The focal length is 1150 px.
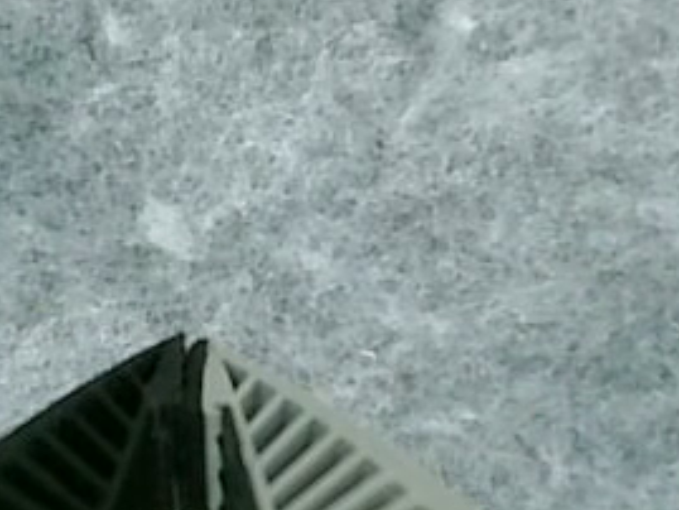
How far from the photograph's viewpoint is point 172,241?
12.8cm

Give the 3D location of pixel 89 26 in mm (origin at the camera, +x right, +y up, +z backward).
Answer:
(-26, 24, -118)

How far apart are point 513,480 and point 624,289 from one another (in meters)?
0.028

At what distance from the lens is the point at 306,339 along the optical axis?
13.5 centimetres

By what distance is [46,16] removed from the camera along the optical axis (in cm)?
11.7

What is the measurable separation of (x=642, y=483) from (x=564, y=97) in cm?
5.3

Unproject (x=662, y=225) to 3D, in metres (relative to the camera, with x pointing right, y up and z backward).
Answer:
(0.036, 0.003, -0.134)

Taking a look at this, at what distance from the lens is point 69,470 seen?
0.104m

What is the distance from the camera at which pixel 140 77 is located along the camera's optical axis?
0.394 feet

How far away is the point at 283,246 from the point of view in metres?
0.130

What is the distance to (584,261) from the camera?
0.135 meters

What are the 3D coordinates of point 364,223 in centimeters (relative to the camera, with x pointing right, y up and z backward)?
(0.3, 0.4, -13.0)

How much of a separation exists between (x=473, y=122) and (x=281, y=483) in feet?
0.153

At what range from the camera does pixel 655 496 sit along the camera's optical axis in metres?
0.151

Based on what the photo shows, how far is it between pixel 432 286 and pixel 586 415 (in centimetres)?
2.6

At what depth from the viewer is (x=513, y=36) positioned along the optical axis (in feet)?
0.404

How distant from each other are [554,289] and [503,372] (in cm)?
1.2

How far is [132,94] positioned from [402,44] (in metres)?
0.029
